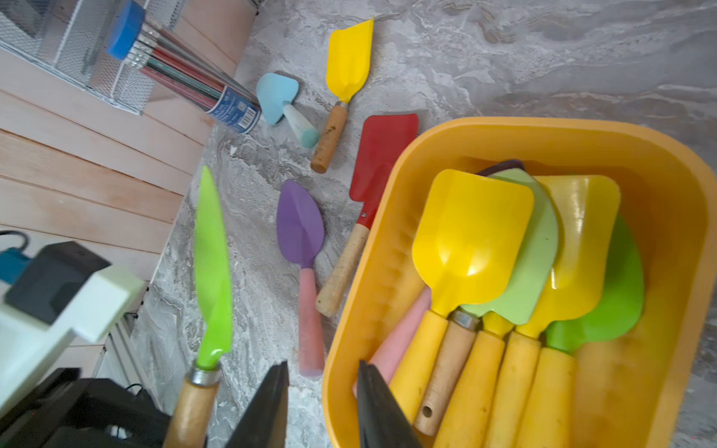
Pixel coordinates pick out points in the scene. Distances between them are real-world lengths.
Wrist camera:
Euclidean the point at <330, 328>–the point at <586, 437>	200 mm
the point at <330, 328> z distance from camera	299 mm
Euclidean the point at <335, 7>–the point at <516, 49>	283 mm
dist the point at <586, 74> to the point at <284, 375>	297 mm
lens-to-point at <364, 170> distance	313 mm
